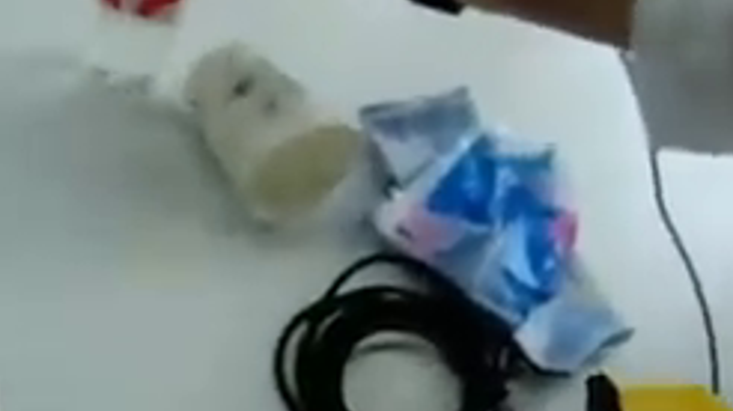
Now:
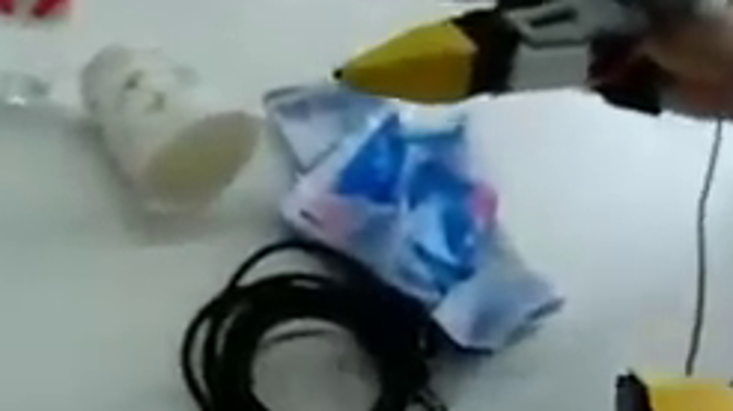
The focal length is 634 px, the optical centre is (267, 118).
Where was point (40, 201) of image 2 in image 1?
[138, 197]
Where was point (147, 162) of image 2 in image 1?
[251, 167]
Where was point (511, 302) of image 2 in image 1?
[586, 328]
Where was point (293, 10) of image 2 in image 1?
[386, 27]
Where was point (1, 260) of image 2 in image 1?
[98, 253]
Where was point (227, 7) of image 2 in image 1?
[323, 19]
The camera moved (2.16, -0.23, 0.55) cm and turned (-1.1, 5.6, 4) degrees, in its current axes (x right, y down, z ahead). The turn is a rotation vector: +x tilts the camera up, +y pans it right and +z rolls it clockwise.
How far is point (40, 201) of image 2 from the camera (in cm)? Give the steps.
In image 1: (138, 197)
Lens distortion: too large to triangulate
Depth ≈ 30.4 cm
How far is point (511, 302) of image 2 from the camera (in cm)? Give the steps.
In image 1: (586, 328)
Lens distortion: too large to triangulate
Depth ≈ 34.7 cm
